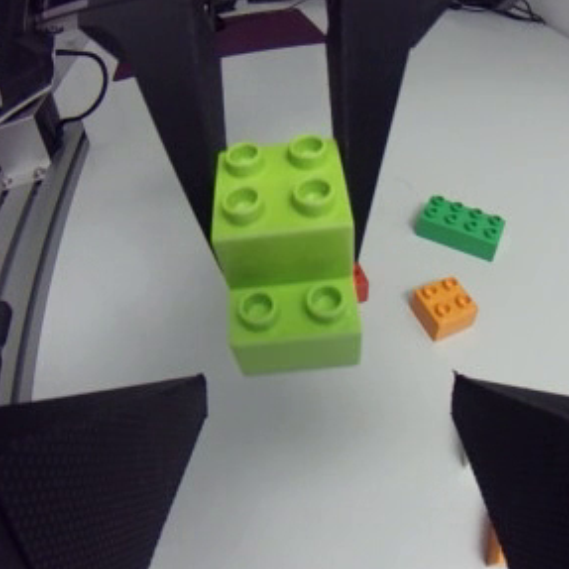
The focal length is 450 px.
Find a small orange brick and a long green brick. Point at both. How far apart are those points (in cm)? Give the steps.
Small orange brick: pixel (443, 306), depth ≈ 27.6 cm
Long green brick: pixel (284, 215), depth ≈ 9.8 cm
Offset across the image ≈ 8.5 cm
Depth offset = 27.6 - 9.8 = 17.8 cm
Total distance = √(offset across the image² + depth offset²) = √(8.5² + 17.8²) = 19.7 cm
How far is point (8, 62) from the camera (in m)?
0.288
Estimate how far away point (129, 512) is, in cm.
7.1
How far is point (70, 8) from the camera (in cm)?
10.2
